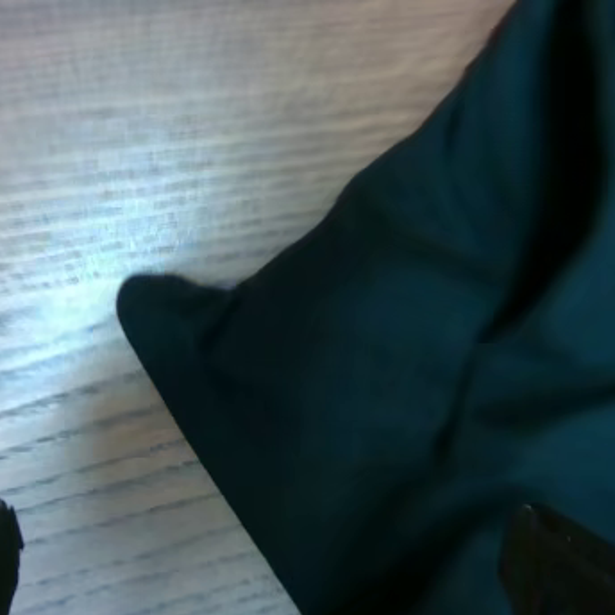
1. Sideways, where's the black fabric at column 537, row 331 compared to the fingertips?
Right 85 millimetres
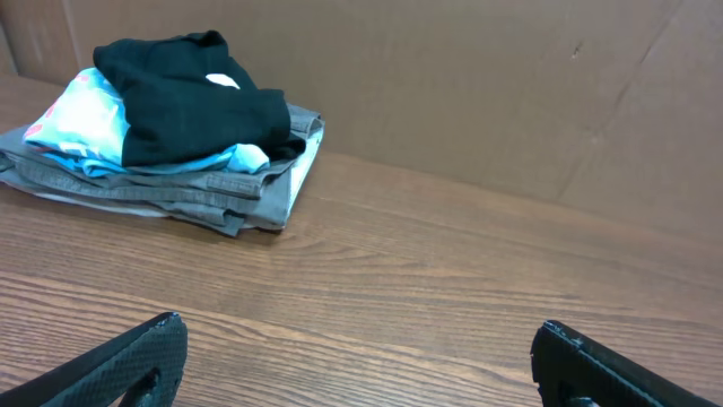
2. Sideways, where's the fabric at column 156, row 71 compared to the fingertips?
Left 210 millimetres
